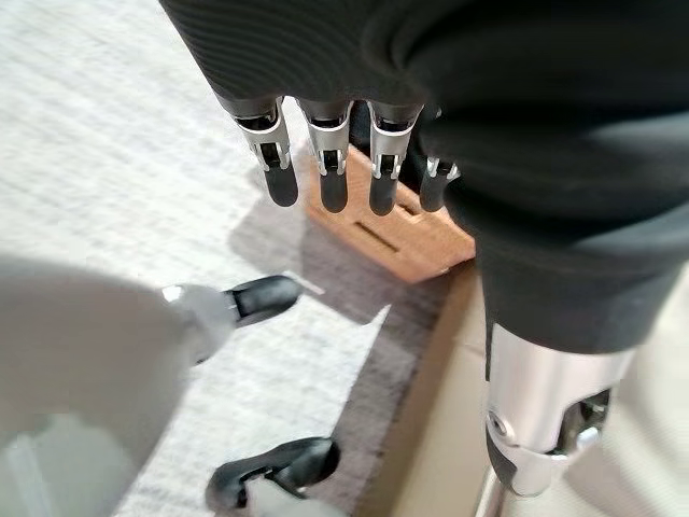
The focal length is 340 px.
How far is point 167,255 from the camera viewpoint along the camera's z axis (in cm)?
54.7

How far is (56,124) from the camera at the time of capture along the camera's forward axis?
1.758 ft

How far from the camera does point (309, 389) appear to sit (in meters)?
0.57

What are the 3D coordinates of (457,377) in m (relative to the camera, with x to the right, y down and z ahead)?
(0.131, 0.125, 0.416)

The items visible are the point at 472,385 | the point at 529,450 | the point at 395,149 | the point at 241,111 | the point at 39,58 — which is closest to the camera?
the point at 529,450

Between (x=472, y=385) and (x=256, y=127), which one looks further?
(x=472, y=385)

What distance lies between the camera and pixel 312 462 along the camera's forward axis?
0.53 m

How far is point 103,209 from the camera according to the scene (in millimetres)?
533

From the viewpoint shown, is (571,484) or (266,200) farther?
(266,200)

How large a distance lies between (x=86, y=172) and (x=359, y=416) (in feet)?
1.98

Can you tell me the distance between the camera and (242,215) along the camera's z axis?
0.59 meters

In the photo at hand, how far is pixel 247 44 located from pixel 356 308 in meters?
0.57

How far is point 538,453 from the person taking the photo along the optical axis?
2.96 inches

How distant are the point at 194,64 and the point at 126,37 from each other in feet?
0.39

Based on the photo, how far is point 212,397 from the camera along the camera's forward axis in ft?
1.74

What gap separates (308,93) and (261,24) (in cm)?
2.3

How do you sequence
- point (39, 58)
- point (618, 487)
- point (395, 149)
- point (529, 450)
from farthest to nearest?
point (39, 58)
point (618, 487)
point (395, 149)
point (529, 450)

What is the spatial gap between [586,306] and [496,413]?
3.6 cm

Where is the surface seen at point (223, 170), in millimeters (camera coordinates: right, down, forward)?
(-230, -190, 599)

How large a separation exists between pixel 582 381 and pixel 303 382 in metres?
0.55

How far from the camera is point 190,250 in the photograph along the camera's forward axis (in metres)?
0.56

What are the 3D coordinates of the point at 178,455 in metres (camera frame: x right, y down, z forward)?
(-0.261, 0.268, 0.502)
